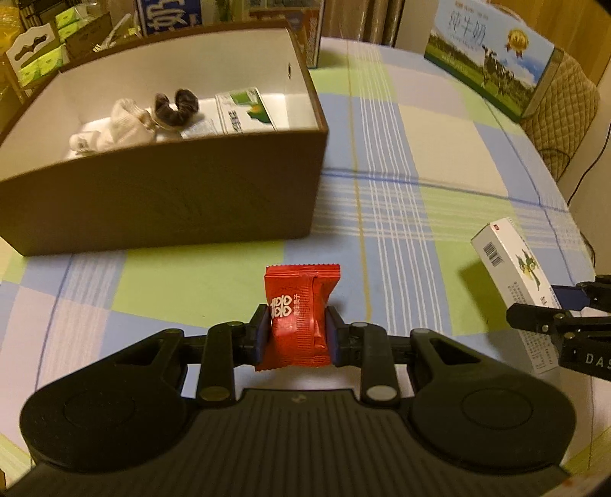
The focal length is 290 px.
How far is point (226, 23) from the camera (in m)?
0.266
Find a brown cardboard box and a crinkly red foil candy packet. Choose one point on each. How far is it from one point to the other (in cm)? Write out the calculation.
Brown cardboard box: at (172, 207), depth ≈ 19.4 cm
Crinkly red foil candy packet: at (300, 306), depth ≈ 14.8 cm
Gap in the image plane ≈ 11.1 cm
Depth gap = 19.4 - 14.8 = 4.6 cm
Total distance = sqrt(gap in the image plane^2 + depth gap^2) = sqrt(11.1^2 + 4.6^2) = 12.0 cm
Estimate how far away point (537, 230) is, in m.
0.284
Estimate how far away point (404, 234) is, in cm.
26.6
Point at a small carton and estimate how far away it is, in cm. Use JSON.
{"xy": [244, 113], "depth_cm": 29.8}
